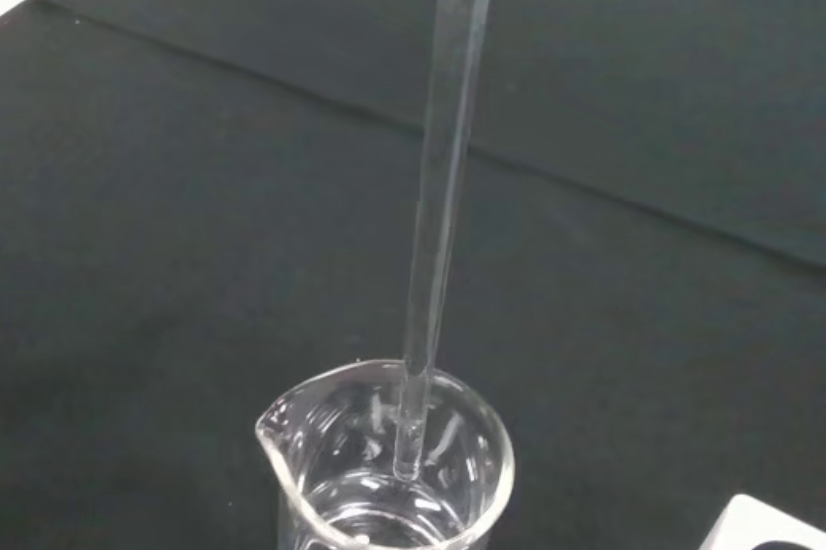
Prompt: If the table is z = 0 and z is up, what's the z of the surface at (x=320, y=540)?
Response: 8.7 cm.

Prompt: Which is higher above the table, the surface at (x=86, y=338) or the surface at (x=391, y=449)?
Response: The surface at (x=391, y=449).

